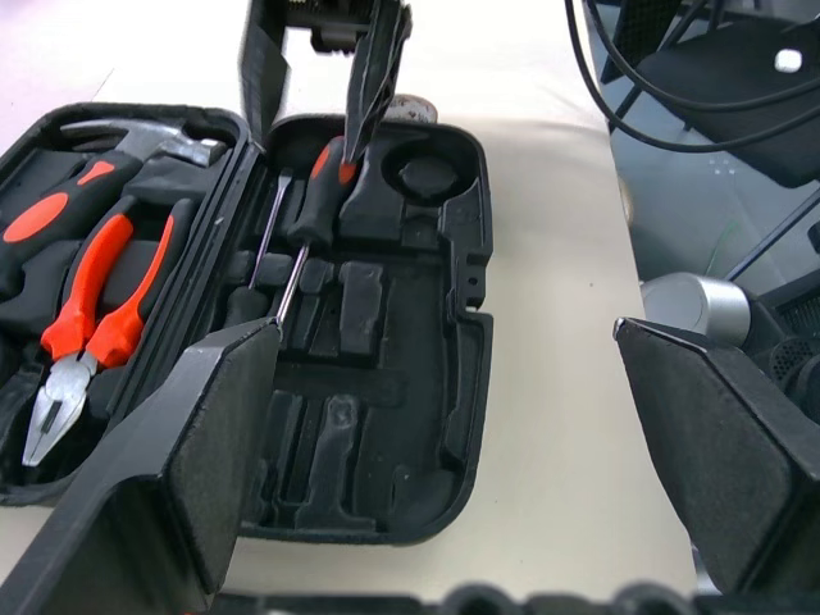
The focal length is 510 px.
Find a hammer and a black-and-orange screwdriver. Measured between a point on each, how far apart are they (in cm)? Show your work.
Hammer: at (67, 214), depth ≈ 26.9 cm
Black-and-orange screwdriver: at (331, 182), depth ≈ 29.1 cm
Difference across the image ≈ 14.1 cm
Depth difference = 29.1 - 26.9 = 2.2 cm
Total distance = √(difference across the image² + depth difference²) = √(14.1² + 2.2²) = 14.3 cm
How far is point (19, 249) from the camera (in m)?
0.25
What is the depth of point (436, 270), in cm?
27.4
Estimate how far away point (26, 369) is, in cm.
22.1
